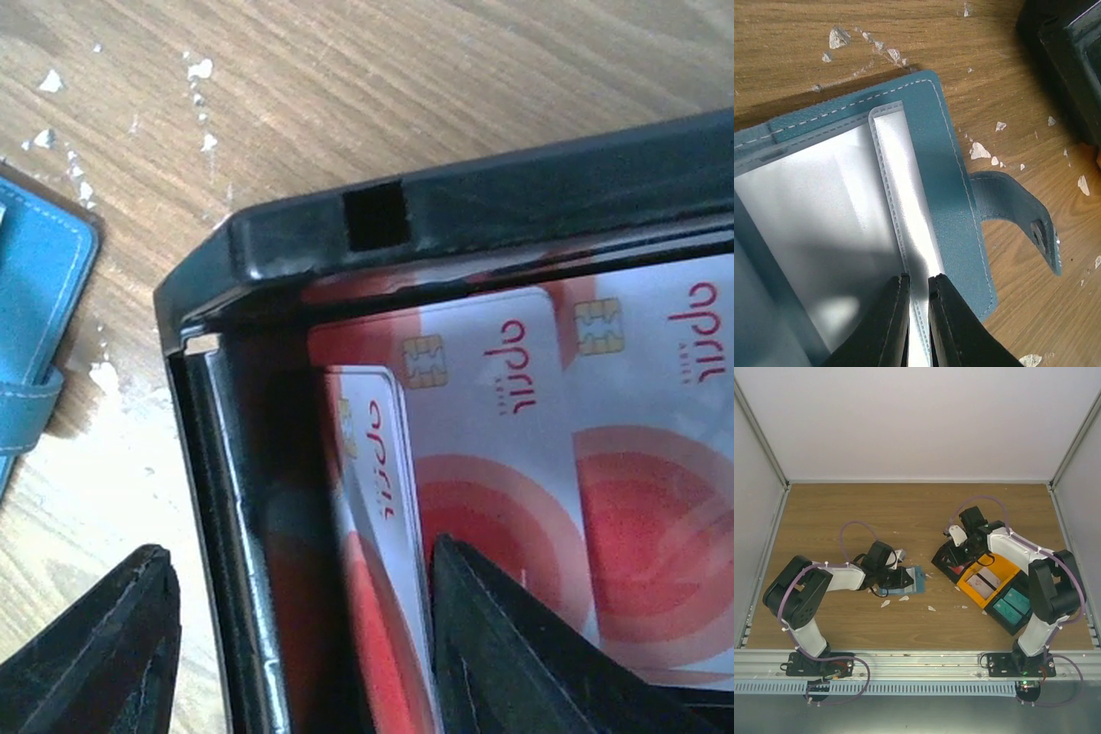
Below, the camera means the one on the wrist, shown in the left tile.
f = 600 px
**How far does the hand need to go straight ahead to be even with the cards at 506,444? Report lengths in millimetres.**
Around 30 mm.

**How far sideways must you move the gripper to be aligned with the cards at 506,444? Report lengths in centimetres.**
4.1 cm right.

